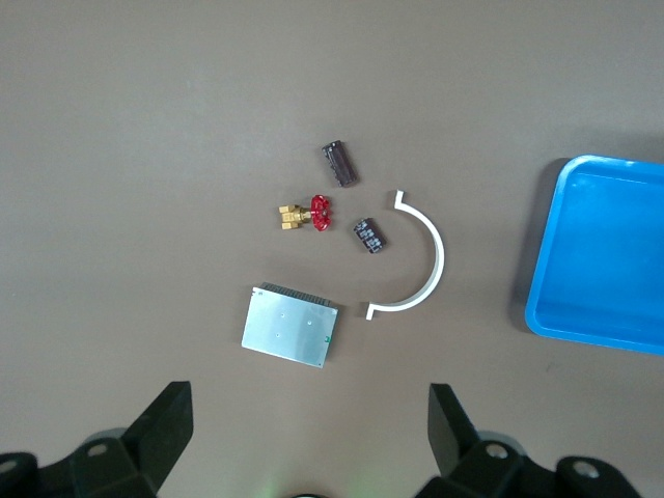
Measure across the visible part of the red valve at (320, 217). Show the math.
Real size ≈ 5.0 cm
Opposite edges: (320, 195), (320, 230)
Apparent size = 230 - 195 = 35 px
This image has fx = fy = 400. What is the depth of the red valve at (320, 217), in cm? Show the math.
Depth = focal length · real size / apparent size = 400 · 5.0 / 35 = 57.1 cm
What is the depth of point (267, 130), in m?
0.591
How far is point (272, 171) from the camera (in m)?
0.602
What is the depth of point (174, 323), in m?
0.657
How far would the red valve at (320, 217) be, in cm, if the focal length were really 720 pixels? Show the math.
Depth = focal length · real size / apparent size = 720 · 5.0 / 35 = 102.9 cm
